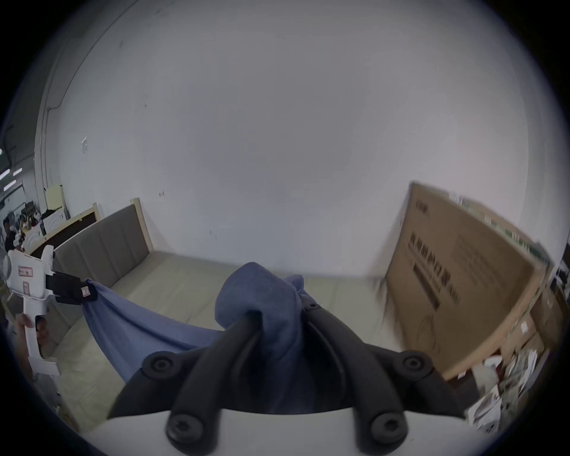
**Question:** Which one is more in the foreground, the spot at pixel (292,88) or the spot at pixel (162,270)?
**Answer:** spot at pixel (292,88)

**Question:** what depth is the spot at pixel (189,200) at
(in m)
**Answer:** 0.780

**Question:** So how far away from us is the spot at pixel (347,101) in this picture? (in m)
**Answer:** 0.505

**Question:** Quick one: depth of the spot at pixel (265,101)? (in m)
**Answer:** 0.547

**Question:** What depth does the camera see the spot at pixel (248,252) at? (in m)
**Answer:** 0.856

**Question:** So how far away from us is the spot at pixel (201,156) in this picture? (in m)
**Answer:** 0.676

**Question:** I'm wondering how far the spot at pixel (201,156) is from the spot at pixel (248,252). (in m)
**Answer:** 0.529

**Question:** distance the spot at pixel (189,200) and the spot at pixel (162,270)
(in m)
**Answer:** 0.441

